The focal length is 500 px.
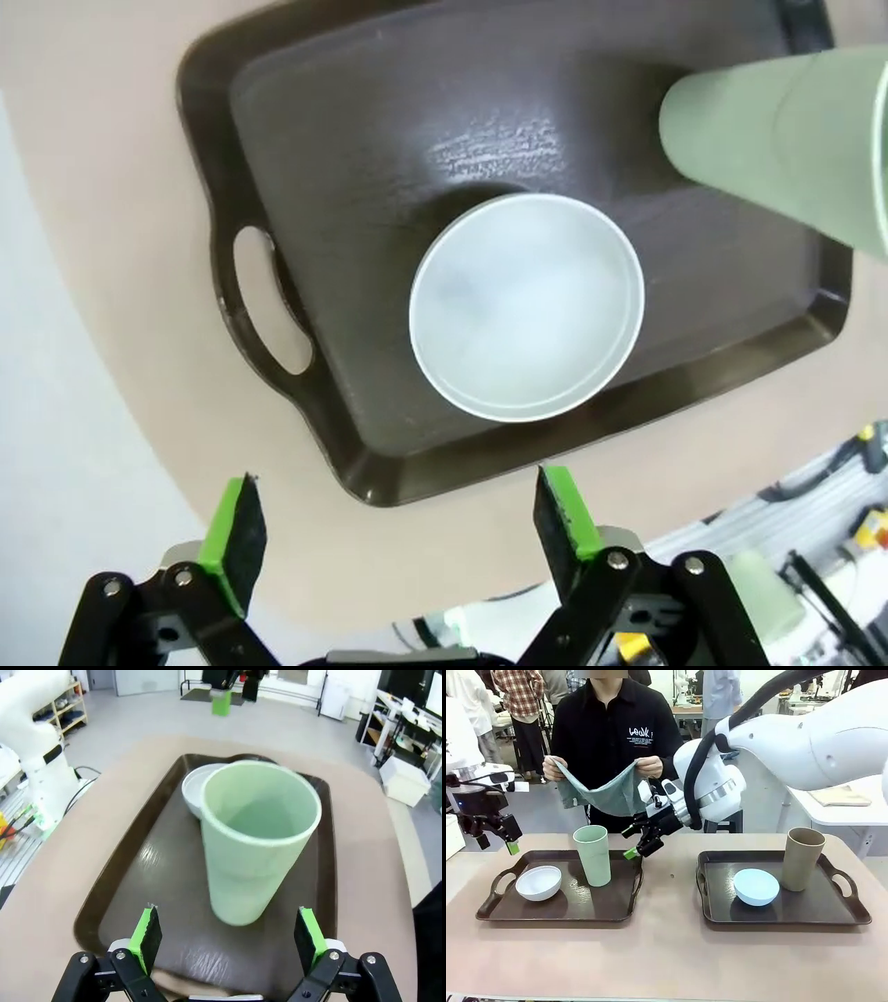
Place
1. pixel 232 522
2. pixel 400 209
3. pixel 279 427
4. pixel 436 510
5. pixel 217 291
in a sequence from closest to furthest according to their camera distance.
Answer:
pixel 232 522, pixel 217 291, pixel 400 209, pixel 279 427, pixel 436 510

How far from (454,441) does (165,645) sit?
0.242 metres

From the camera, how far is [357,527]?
346mm

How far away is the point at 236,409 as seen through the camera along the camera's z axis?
0.299 m

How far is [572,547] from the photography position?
0.107 meters

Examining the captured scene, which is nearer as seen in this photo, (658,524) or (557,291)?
(557,291)

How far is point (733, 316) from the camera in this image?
0.304 metres

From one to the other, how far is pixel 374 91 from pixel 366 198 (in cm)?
5.6

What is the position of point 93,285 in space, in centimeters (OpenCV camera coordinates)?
(-20.6, -3.5, 25.7)

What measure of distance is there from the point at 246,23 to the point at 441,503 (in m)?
0.318

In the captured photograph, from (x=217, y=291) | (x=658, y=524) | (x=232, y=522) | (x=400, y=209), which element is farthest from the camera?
(x=658, y=524)

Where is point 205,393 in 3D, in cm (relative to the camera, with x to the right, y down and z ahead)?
(-14.2, 3.1, 29.3)

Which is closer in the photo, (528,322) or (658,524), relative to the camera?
(528,322)

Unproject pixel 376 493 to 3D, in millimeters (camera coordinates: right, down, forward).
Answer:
(-36, 94, 305)

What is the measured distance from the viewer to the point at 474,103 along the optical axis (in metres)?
0.238

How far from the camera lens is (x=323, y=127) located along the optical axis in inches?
9.29

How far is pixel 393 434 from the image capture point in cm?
31.0

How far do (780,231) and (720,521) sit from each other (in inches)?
19.50

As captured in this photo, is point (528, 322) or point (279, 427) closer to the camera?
point (528, 322)

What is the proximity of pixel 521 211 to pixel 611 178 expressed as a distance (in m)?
0.064

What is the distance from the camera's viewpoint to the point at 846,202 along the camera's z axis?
124mm

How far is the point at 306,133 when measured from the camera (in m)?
0.236

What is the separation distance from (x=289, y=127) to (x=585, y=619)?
24.5cm
